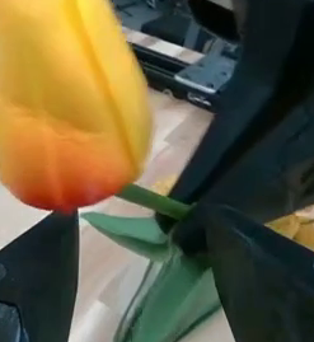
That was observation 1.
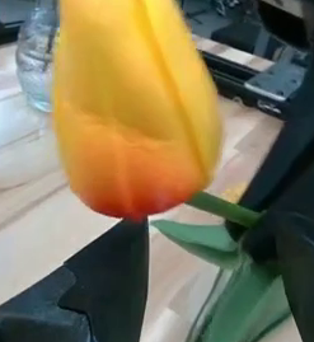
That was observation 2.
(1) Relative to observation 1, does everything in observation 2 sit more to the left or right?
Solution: right
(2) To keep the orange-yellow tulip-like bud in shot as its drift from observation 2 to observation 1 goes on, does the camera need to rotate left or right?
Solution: left
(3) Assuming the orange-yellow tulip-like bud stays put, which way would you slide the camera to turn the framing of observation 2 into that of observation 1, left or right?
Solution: right
